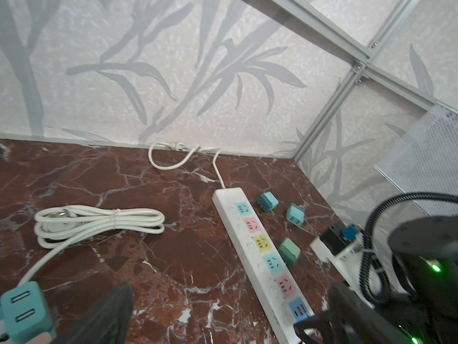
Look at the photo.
Question: After a horizontal flip of the picture, which one should I tell a viewer is the leftmost, the marble or the power strip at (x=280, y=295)?
Answer: the power strip

Question: If the image were flipped vertically, which would be further left, the power strip or the marble?
Answer: the marble

